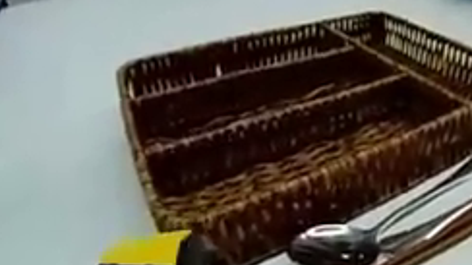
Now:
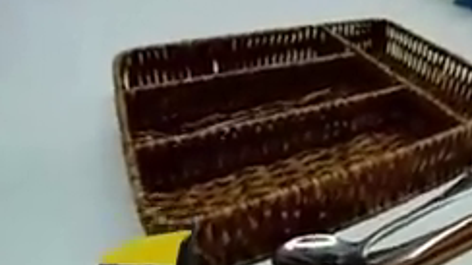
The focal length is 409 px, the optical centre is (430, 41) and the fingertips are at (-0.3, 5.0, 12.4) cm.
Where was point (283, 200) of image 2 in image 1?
[294, 191]
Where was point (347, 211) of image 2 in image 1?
[357, 200]
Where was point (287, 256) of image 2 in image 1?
[302, 245]
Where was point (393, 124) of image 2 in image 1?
[397, 113]
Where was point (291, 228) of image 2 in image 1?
[304, 219]
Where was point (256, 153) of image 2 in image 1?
[264, 151]
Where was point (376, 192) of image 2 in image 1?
[385, 179]
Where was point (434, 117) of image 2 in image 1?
[437, 101]
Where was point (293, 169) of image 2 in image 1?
[301, 163]
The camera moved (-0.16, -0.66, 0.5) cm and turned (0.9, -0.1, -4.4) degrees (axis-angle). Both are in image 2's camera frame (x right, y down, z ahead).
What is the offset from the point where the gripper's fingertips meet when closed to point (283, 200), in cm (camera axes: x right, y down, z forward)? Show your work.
In image 1: (294, 191)
Lens distortion: too large to triangulate
Estimated depth ≈ 20.5 cm
Right of the camera ≈ -8.2 cm
Down from the camera ≈ 8.8 cm
From the fingertips = (right, down, depth) − fingertips = (-8.2, 8.8, 20.5) − (-0.3, 5.0, 12.4) = (-7.9, 3.8, 8.1) cm
Would the fingertips close on that exact spot? no
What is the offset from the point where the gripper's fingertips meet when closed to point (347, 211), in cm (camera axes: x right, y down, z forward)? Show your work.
In image 1: (357, 200)
Lens distortion: too large to triangulate
Estimated depth ≈ 24.6 cm
Right of the camera ≈ -5.4 cm
Down from the camera ≈ 11.1 cm
From the fingertips = (right, down, depth) − fingertips = (-5.4, 11.1, 24.6) − (-0.3, 5.0, 12.4) = (-5.1, 6.1, 12.2) cm
Would the fingertips close on that exact spot? no
